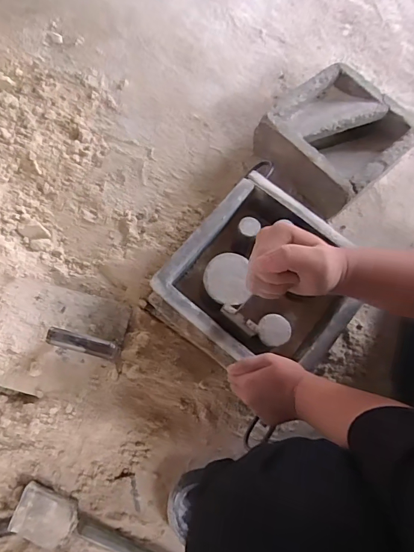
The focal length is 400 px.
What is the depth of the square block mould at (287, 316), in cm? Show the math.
Edge pixels: (326, 222), (205, 355)
Physical span ≈ 26.3 cm
Span in the image = √((326 − 205)² + (355 − 222)²) = 180 px
Distance from the camera = focal length × physical span ÷ span in the image = 400 × 26.3 ÷ 180 = 58.4 cm
